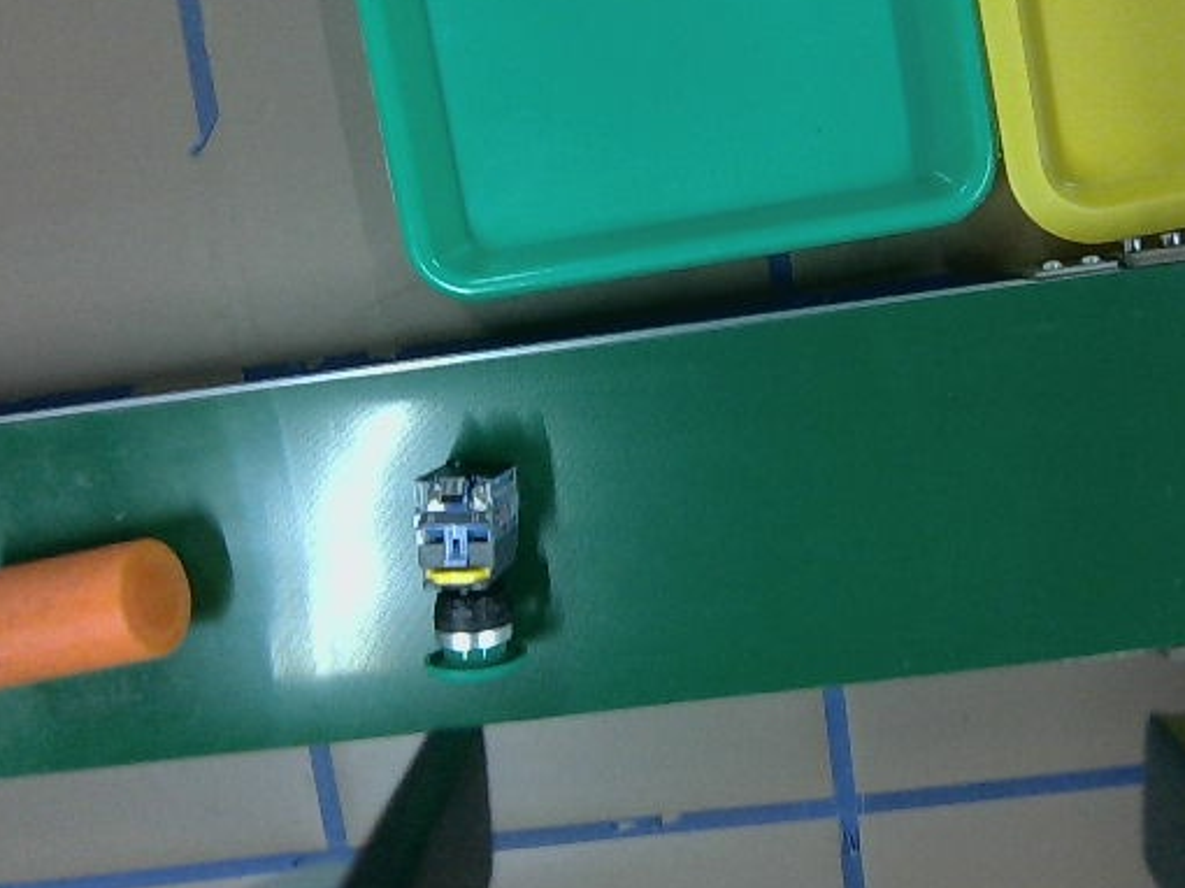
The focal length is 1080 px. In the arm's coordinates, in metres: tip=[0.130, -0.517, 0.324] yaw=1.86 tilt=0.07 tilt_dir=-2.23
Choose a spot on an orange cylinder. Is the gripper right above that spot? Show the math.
Orange cylinder: pixel (112, 605)
Spot straight below the gripper: (790, 468)
Error right in the picture ≈ -0.257 m
Error up in the picture ≈ -0.043 m
Picture right, in the arm's axes = (cos(yaw), sin(yaw)) = (cos(1.86), sin(1.86)) = (-0.285, 0.958)
Picture up, in the arm's axes = (-sin(yaw), cos(yaw)) = (-0.958, -0.285)
Move = error right * picture right + error up * picture up = -0.257 * (-0.285, 0.958) + (-0.043) * (-0.958, -0.285) = (0.114, -0.234) m
Goal = tip + move = (0.130, -0.517) + (0.114, -0.234) = (0.244, -0.751) m
Length of the move = sqrt(0.114^2 + (-0.234)^2) = 0.260 m
Lined up (within 0.02 m)? 0.260 >= 0.02, so no
